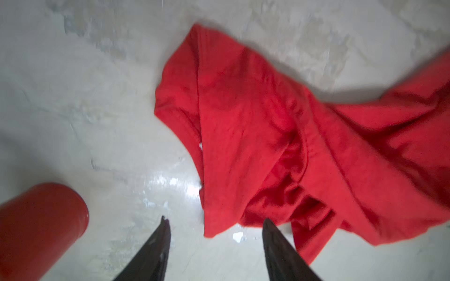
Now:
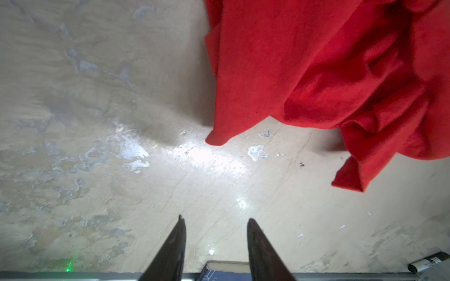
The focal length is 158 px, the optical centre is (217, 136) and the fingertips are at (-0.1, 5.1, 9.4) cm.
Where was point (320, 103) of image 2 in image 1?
[267, 213]
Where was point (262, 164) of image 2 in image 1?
[244, 244]
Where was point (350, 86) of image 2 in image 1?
[279, 208]
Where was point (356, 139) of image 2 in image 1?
[299, 232]
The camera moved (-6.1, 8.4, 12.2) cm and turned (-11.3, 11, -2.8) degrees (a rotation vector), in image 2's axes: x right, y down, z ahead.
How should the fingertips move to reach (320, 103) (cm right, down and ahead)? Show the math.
In image 1: (267, 213)
Lens distortion: small
With the camera's turn undone = (267, 213) rotated by (11.3, -11, 2.8) degrees = (230, 177)
Shift in x = 230 - 320 = -90 px
Pixels from centre = 230 - 217 = 13 px
Depth = (focal length * move right - pixels from centre * move ahead) / shift = (158 * (-6.1) - 13 * 12.2) / (-90) = (-963.8 - 158.6) / (-90) = -1122.4 / (-90) = 12.5 cm
Right of the camera: about 8.2 cm
Down from the camera: about -2.4 cm
From the fingertips = (right, down, depth) - fingertips = (8.2, -2.4, 12.5) - (-0.1, 5.1, 9.4) = (8.3, -7.5, 3.1) cm
Between the fingers? no
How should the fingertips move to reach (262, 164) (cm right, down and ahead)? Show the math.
In image 1: (244, 244)
Lens distortion: small
With the camera's turn undone = (244, 244) rotated by (11.3, -11, 2.8) degrees = (208, 203)
Shift in x = 208 - 262 = -54 px
Pixels from centre = 208 - 217 = -9 px
Depth = (focal length * move right - pixels from centre * move ahead) / shift = (158 * (-6.1) - (-9) * 12.2) / (-54) = (-963.8 - (-109.8)) / (-54) = -854 / (-54) = 15.8 cm
Right of the camera: about 4.5 cm
Down from the camera: about 2.6 cm
From the fingertips = (right, down, depth) - fingertips = (4.5, 2.6, 15.8) - (-0.1, 5.1, 9.4) = (4.6, -2.5, 6.4) cm
Between the fingers? no
